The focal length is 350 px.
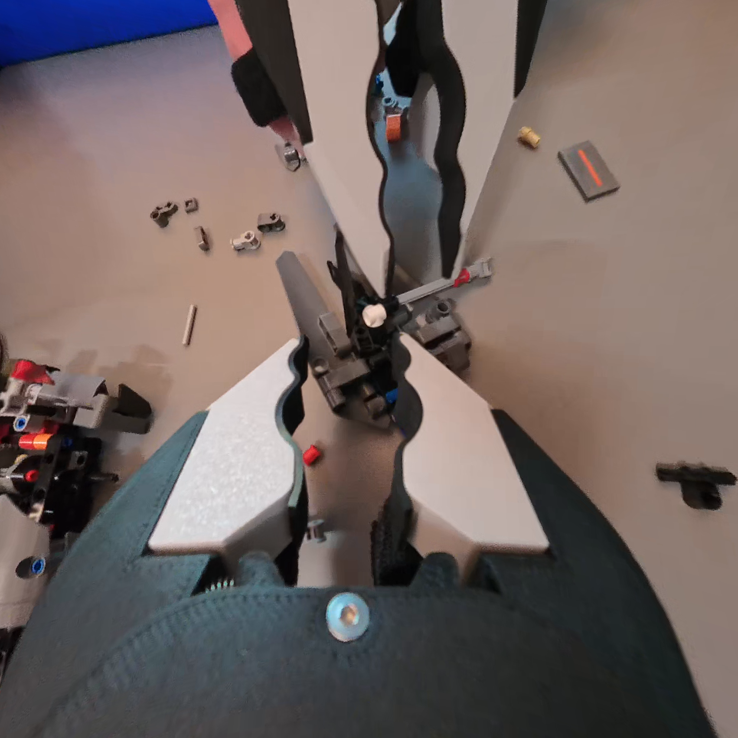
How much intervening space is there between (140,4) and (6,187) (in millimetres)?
168

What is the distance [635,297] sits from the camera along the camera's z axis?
16.8 cm

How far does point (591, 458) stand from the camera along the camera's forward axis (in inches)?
5.97

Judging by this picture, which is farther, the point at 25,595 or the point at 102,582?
the point at 25,595

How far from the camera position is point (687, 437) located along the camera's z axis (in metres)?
0.149

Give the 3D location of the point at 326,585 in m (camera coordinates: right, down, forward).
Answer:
(-0.019, 0.095, 0.151)

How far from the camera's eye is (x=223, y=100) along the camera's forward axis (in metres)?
0.243

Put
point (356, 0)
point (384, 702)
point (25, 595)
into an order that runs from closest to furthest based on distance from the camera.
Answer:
1. point (384, 702)
2. point (356, 0)
3. point (25, 595)

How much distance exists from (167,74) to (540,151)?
0.903 ft

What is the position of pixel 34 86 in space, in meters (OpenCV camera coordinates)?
(-0.281, -0.237, 0.281)

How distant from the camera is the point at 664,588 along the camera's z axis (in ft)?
0.446

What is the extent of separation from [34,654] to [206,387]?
149 mm

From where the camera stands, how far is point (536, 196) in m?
0.189

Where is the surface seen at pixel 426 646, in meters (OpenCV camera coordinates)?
(0.007, 0.037, 0.046)

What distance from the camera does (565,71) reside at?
0.208m

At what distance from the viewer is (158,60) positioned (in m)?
0.265

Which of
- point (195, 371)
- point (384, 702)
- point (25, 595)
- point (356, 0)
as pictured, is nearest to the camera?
point (384, 702)

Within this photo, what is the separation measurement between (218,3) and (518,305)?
0.541 feet

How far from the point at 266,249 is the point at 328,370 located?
0.101 metres

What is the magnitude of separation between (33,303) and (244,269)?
149 mm

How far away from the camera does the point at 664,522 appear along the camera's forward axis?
142 millimetres

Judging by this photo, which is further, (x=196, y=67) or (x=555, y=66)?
(x=196, y=67)

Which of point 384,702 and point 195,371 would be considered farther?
point 195,371
